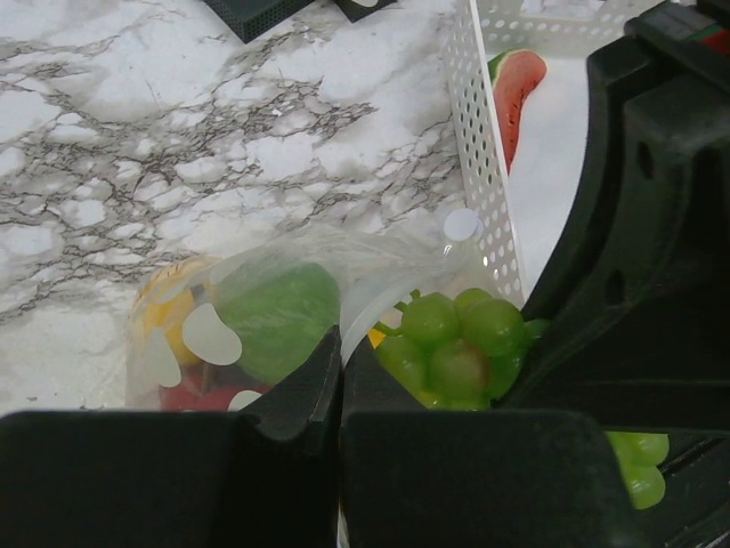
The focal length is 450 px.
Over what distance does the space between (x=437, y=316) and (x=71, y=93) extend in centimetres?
37.6

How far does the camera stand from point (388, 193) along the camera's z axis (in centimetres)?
39.6

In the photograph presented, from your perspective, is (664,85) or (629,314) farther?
(629,314)

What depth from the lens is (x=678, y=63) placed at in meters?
0.087

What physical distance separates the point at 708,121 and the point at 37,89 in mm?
446

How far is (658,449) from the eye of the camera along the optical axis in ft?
0.509

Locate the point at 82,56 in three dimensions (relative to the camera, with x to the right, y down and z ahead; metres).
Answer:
(-0.238, -0.186, 0.368)

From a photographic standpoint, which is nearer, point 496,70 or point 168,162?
point 168,162

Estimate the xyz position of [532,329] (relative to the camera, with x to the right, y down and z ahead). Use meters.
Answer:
(0.053, 0.016, 0.143)

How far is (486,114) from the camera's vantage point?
1.133ft

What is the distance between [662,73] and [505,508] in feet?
0.343

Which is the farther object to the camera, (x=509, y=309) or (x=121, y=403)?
(x=121, y=403)

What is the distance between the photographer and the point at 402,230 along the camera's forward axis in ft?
1.282

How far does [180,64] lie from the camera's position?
1.259 feet

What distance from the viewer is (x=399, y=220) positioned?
39.2cm

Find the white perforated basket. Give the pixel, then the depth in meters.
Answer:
(479, 171), 0.374 meters

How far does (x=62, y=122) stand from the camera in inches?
13.90

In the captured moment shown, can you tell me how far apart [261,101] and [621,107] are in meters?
0.349
